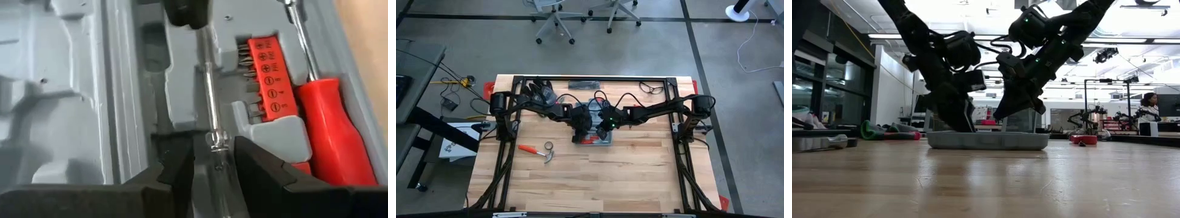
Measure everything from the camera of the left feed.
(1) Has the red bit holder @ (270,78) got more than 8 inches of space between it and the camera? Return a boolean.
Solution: false
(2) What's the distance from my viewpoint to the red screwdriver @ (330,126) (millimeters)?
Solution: 93 millimeters
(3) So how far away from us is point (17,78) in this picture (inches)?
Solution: 4.1 inches
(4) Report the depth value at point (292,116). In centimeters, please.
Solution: 9.6 centimeters
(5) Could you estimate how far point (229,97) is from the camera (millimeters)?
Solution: 105 millimeters
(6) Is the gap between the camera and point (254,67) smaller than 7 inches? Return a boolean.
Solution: true
